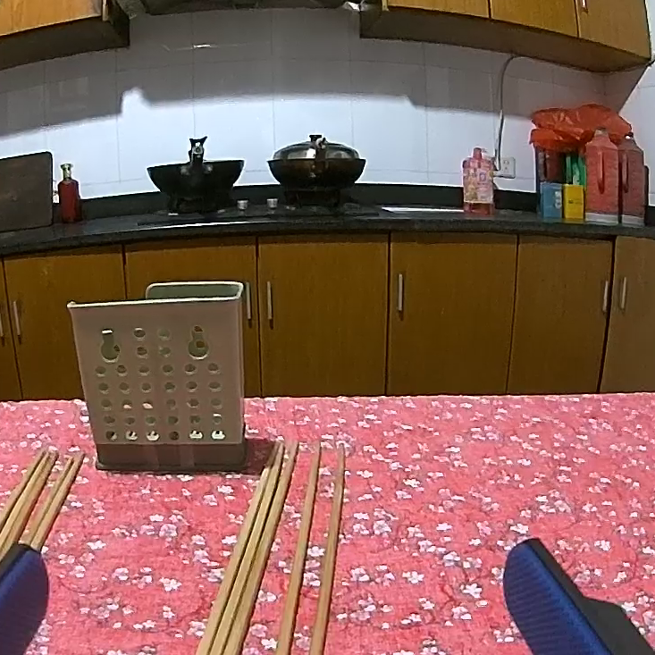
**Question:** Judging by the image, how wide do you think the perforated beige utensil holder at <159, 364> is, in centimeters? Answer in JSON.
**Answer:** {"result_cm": 13.0}

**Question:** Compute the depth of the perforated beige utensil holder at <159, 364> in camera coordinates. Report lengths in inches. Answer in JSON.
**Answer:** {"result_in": 16.3}

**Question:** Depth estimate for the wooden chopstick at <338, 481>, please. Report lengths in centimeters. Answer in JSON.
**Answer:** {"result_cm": 42.5}

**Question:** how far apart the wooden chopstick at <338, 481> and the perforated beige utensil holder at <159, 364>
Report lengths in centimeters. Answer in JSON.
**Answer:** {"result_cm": 16.5}

